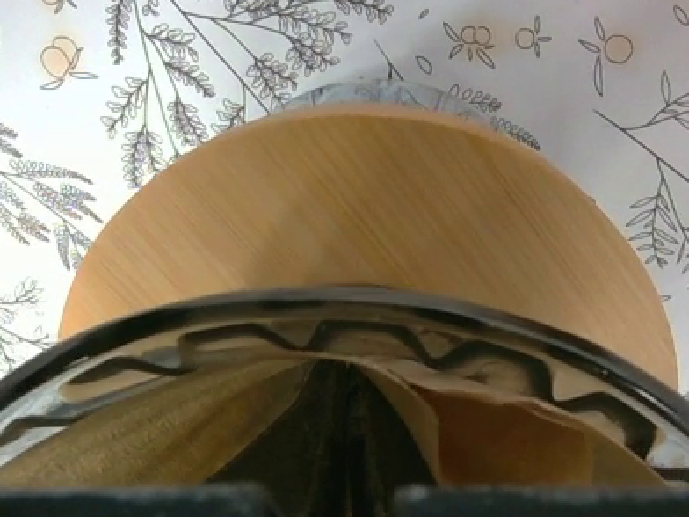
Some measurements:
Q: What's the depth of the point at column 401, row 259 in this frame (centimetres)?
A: 12.2 cm, roughly.
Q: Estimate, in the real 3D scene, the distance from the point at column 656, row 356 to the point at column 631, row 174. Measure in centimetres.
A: I get 10.4 cm.
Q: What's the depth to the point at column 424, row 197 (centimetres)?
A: 11.8 cm from the camera.
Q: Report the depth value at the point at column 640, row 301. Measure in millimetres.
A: It's 125 mm away.
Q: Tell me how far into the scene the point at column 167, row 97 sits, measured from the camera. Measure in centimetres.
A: That's 22.2 cm.
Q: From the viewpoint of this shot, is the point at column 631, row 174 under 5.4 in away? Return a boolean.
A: False
